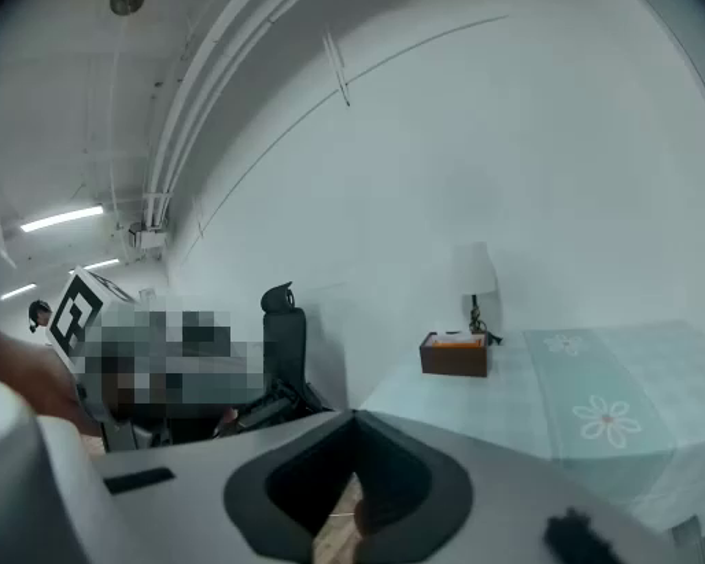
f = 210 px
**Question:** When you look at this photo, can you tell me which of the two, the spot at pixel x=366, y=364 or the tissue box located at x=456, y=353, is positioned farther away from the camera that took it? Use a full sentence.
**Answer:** Between the spot at pixel x=366, y=364 and the tissue box located at x=456, y=353, the object deeper in the scene is the spot at pixel x=366, y=364.

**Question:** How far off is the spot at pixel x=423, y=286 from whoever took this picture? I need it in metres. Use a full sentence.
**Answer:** From the viewpoint of this photo, the spot at pixel x=423, y=286 is 0.902 metres away.

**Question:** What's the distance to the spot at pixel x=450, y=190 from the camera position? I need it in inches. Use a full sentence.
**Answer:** From the lens, the spot at pixel x=450, y=190 is about 30.5 inches away.

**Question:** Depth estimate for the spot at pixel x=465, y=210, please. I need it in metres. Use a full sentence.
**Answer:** Relative to the camera, the spot at pixel x=465, y=210 sits at a depth of 0.757 metres.

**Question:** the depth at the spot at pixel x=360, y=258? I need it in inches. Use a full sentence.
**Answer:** The estimated depth of the spot at pixel x=360, y=258 from the camera is 41.7 inches.

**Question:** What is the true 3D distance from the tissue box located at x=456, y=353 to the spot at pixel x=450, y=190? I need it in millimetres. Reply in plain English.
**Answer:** Straight-line distance, the tissue box located at x=456, y=353 to the spot at pixel x=450, y=190: 639 millimetres.

